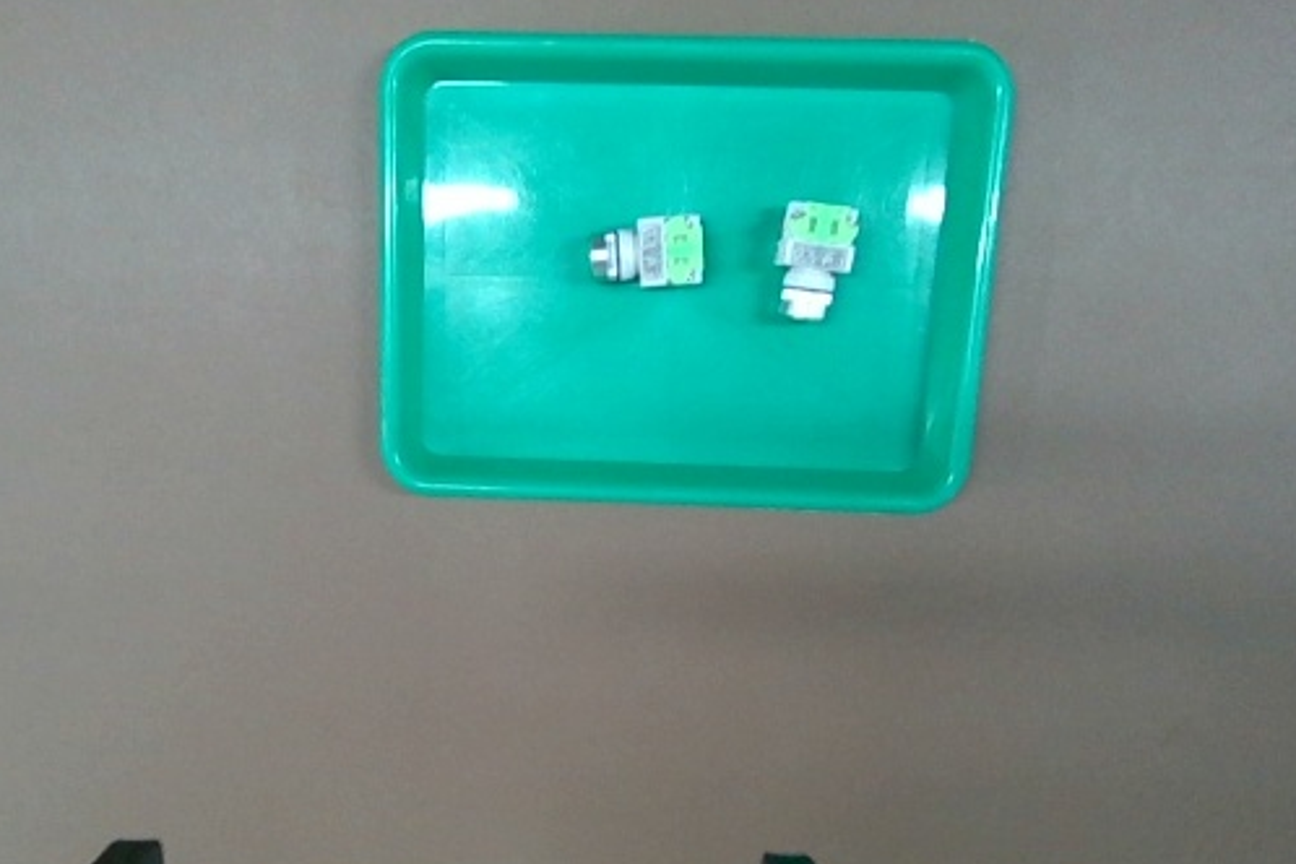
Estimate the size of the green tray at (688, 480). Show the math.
Real span ≈ 34.0 cm
Edge pixels: (380, 260), (992, 280)
Span in pixels = √((992 - 380)² + (280 - 260)²) = 612 px
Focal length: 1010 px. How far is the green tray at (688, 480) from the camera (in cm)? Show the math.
Distance from the camera = focal length · real span / span in pixels = 1010 · 34.0 / 612 = 56.1 cm
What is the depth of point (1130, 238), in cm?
56.7
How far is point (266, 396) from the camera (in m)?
0.609
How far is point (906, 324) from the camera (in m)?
0.582
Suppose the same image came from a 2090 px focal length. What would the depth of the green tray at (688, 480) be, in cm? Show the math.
Distance from the camera = focal length · real span / span in pixels = 2090 · 34.0 / 612 = 116.1 cm
